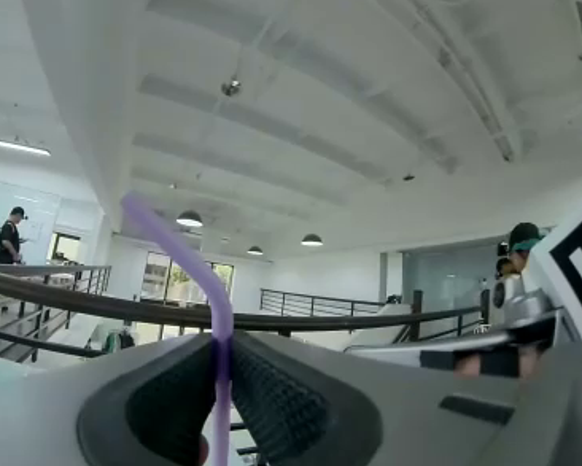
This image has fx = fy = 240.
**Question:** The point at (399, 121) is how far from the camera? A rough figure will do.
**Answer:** 3.3 meters

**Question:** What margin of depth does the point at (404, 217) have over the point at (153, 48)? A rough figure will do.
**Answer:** 3.2 meters

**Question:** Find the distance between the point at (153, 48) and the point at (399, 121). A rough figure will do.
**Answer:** 3.4 meters

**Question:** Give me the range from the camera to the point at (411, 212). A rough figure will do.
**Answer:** 5.1 meters

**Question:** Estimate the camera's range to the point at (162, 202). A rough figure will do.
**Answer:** 5.5 meters

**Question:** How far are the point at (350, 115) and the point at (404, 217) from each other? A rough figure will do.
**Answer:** 2.7 meters

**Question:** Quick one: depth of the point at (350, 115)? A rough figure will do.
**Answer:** 3.4 meters

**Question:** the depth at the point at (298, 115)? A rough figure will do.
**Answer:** 3.4 meters

